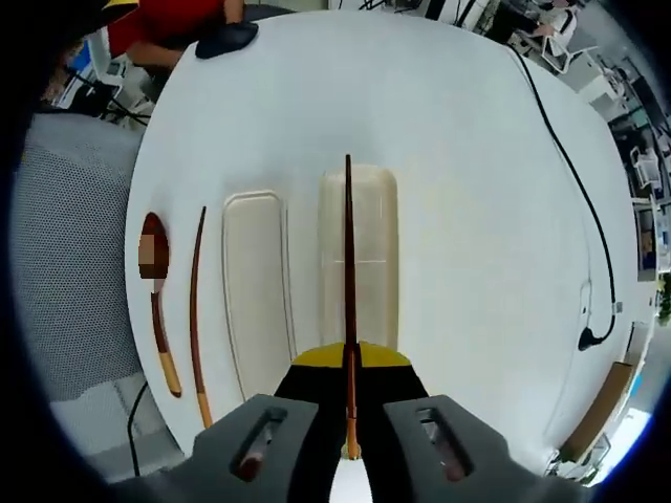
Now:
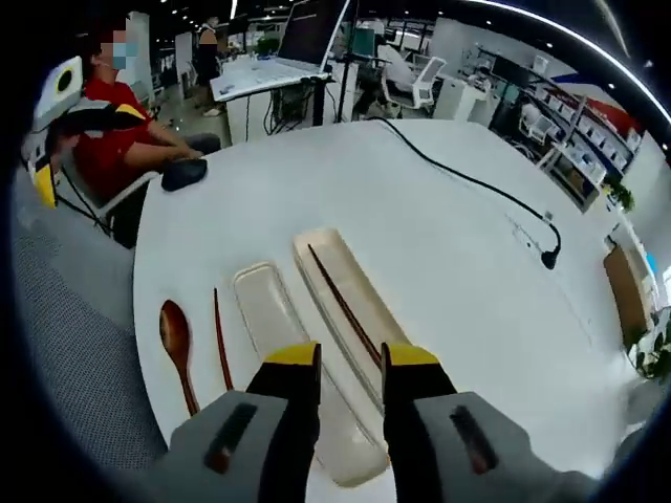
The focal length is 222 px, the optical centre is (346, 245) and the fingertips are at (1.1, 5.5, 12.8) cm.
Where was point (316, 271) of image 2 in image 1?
[338, 227]
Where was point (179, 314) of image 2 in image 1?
[161, 232]
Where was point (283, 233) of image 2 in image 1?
[321, 153]
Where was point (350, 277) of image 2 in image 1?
[382, 254]
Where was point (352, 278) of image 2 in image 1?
[384, 256]
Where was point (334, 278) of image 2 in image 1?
[359, 247]
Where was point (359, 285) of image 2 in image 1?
[385, 273]
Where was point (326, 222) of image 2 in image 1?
[383, 160]
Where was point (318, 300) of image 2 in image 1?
[321, 267]
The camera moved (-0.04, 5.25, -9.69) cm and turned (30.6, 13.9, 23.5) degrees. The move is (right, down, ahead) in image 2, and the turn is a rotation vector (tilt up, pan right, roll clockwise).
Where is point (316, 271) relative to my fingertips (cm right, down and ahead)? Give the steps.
In image 1: (338, 227)
Lens distortion: small
With the camera's turn undone = (338, 227) rotated by (-30.6, -13.9, -23.5) degrees = (298, 370)
Disparity in y = 370 - 271 = 99 px
Pixels from centre = 370 - 245 = 125 px
Depth = (focal length · move down - pixels from centre · move ahead) / disparity = (222 · 5.25 - 125 · (-9.69)) / 99 = (1165.5 - (-1211.25)) / 99 = 2376.75 / 99 = 24.0 cm
Right of the camera = (x - centre x) · depth / focal length = (316 - 346) · 24.0 / 222 = -3.2 cm
Down from the camera = (y - centre y) · depth / focal length = (271 - 245) · 24.0 / 222 = 2.8 cm
Offset = (right, down, depth) - fingertips = (-3.2, 2.8, 24.0) - (1.1, 5.5, 12.8) = (-4.3, -2.7, 11.2) cm
Would the fingertips close on that exact spot? no
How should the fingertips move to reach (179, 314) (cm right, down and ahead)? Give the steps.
In image 1: (161, 232)
Lens distortion: significant, but it mostly cancels in the depth
With the camera's turn undone = (161, 232) rotated by (-30.6, -13.9, -23.5) degrees = (12, 529)
Disparity in y = 529 - 314 = 215 px
Pixels from centre = 529 - 245 = 284 px
Depth = (focal length · move down - pixels from centre · move ahead) / disparity = (222 · 5.25 - 284 · (-9.69)) / 215 = (1165.5 - (-2751.96)) / 215 = 3917.46 / 215 = 18.2 cm
Right of the camera ≈ -18.1 cm
Down from the camera ≈ 7.6 cm
Offset = (right, down, depth) - fingertips = (-18.1, 7.6, 18.2) - (1.1, 5.5, 12.8) = (-19.2, 2.1, 5.4) cm
Would the fingertips close on that exact spot? no
